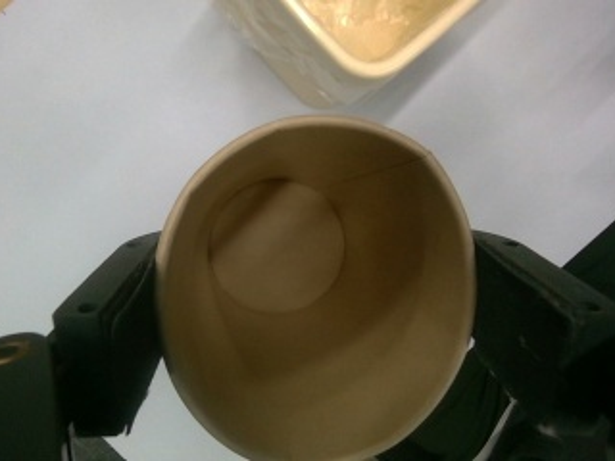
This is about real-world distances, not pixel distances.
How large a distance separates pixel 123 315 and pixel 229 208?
0.304ft

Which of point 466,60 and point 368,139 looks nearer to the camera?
point 368,139

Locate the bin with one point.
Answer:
(341, 45)

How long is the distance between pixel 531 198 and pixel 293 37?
29.0cm

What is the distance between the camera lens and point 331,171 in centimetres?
11.7

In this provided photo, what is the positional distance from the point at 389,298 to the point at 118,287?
0.065 m

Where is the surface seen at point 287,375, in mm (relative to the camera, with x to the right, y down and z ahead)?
(-5, 35, 100)

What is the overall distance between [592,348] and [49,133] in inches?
15.36

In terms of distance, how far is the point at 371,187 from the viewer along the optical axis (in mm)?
107

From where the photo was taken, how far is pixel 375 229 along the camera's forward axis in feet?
0.393

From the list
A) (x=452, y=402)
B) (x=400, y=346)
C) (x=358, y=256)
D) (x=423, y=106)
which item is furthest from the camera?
(x=452, y=402)

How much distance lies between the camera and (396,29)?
369 millimetres

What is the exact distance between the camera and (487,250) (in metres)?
0.084

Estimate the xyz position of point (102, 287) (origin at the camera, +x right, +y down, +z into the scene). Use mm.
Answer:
(-34, 10, 68)

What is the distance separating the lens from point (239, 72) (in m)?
0.358

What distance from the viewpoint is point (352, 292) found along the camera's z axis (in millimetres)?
130

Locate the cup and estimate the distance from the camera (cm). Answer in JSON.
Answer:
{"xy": [316, 289], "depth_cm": 15.2}

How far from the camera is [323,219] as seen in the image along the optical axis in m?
0.152

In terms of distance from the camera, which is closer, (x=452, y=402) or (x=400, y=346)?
(x=400, y=346)
